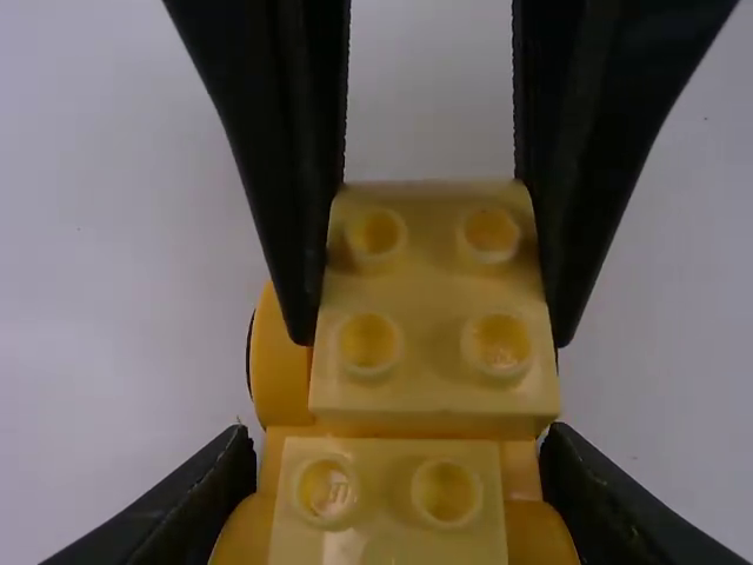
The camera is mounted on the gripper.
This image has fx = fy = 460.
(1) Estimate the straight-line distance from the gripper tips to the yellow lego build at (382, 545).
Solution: Looks like 3.7 centimeters.
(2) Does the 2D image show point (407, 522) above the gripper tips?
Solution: No.
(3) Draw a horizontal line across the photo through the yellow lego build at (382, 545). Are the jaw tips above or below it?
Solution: The jaw tips appear above the yellow lego build at (382, 545) in the photo.
